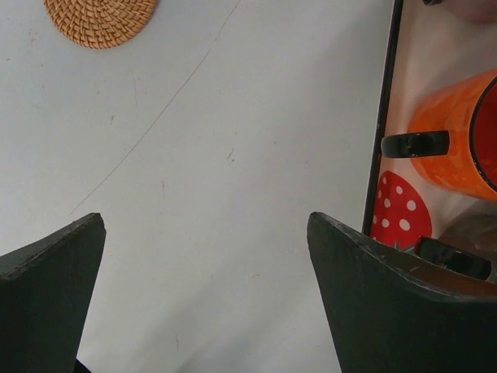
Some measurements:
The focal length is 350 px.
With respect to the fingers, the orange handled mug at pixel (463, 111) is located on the right.
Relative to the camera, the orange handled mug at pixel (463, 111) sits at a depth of eight inches.
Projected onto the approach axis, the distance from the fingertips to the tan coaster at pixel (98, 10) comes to eight inches.
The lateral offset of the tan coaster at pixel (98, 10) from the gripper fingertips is four inches to the left.
